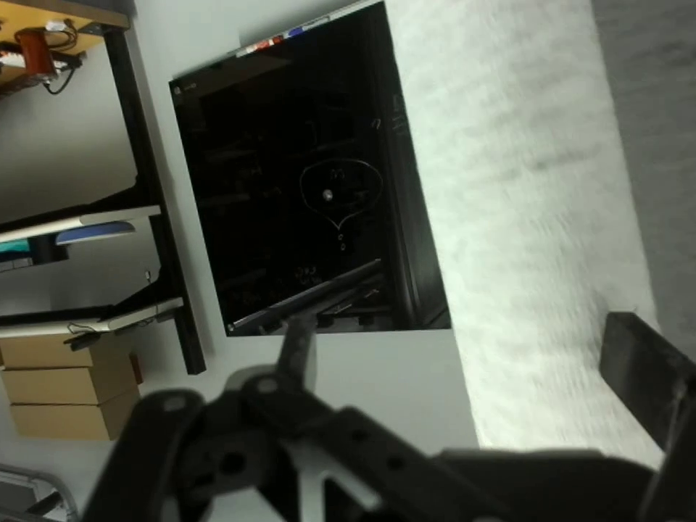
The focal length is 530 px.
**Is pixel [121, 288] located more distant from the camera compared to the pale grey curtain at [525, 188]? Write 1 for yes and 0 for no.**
1

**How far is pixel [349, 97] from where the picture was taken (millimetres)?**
About 1540 millimetres from the camera.

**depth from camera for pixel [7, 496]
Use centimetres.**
Pixel [7, 496] sits about 286.0 centimetres away.

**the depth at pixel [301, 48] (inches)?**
That's 62.6 inches.

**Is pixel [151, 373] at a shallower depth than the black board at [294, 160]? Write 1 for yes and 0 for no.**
0

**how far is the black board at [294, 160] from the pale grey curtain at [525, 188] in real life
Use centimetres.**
Around 155.8 centimetres, point to point.

